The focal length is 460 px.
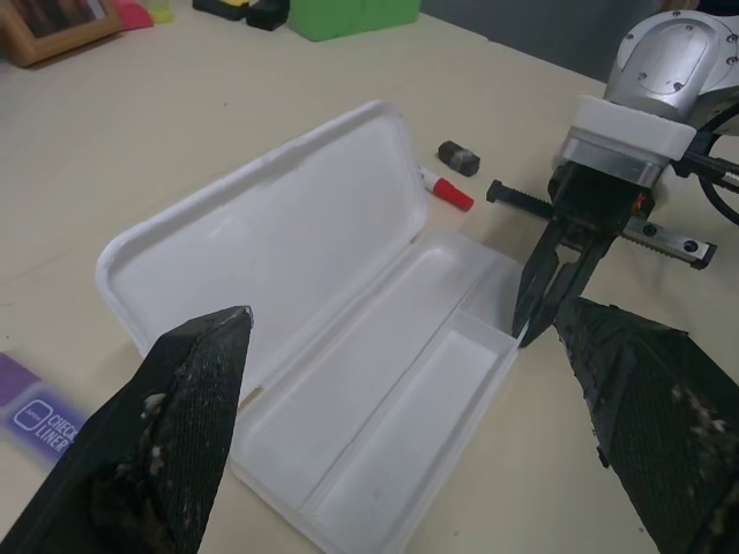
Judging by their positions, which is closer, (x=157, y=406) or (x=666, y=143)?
(x=157, y=406)

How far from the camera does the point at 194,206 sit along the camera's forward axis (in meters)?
0.18

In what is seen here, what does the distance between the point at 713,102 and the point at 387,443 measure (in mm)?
232

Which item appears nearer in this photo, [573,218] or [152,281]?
[152,281]

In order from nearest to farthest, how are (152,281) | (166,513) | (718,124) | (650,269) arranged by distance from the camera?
(166,513) → (152,281) → (718,124) → (650,269)

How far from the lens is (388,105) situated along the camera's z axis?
25.9 centimetres

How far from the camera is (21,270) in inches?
10.26

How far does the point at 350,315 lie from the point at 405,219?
71 millimetres

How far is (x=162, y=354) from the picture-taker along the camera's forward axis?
0.237 feet

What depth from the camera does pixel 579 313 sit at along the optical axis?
9.5cm

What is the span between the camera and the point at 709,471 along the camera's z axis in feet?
0.20

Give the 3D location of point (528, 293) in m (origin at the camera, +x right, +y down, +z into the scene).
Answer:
(0.086, 0.007, 0.252)

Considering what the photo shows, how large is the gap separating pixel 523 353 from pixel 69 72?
0.49 meters

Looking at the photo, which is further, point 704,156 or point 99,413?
point 704,156

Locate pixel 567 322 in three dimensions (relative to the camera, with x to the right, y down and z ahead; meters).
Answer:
(0.043, 0.009, 0.100)

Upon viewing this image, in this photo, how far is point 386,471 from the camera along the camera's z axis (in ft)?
0.68

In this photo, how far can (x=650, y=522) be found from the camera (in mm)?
71

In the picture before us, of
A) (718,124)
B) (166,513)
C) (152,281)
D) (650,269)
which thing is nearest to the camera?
(166,513)

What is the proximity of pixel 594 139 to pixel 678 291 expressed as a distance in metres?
0.17

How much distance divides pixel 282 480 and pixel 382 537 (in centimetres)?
4.8

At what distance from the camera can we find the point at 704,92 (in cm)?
22.3

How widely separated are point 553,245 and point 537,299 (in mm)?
32

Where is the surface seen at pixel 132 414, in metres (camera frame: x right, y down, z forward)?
(-0.032, 0.018, 0.061)
